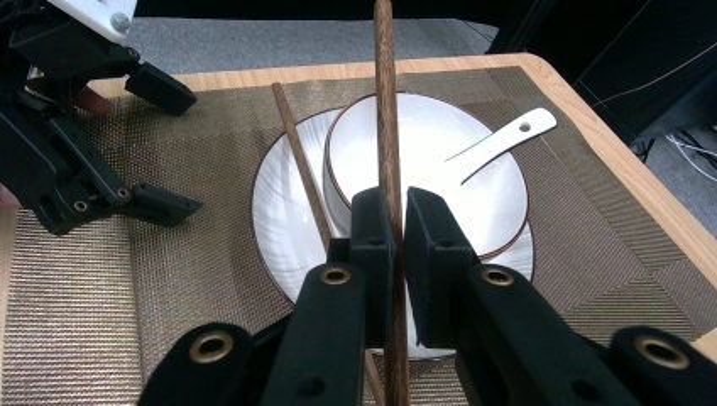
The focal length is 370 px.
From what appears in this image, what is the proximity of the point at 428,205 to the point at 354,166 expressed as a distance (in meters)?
0.114

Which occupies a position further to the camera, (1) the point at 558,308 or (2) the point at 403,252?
(1) the point at 558,308

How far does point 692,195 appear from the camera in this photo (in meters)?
1.326

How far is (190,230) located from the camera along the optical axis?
22.6 cm

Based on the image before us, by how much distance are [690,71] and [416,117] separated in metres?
1.252

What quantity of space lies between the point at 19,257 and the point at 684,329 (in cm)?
42.7

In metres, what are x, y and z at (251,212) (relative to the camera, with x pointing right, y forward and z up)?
(-0.059, 0.205, -0.005)

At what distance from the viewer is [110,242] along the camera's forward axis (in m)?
0.212

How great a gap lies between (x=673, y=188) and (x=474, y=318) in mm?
1690

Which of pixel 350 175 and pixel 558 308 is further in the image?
pixel 558 308

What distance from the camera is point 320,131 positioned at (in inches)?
10.35

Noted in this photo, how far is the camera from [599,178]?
1.102 feet

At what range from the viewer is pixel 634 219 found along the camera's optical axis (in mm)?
316

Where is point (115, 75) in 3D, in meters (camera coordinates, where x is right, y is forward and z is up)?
(-0.157, 0.237, 0.083)

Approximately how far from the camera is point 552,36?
119.5 centimetres

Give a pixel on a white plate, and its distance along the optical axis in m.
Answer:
(283, 210), 0.232 m

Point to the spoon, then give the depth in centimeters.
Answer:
(498, 139), 21.6 centimeters

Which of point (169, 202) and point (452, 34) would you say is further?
point (452, 34)

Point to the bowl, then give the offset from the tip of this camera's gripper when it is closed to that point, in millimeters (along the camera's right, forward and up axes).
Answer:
(474, 195), offset (60, 105, 11)

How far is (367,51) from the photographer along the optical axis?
1.258 m
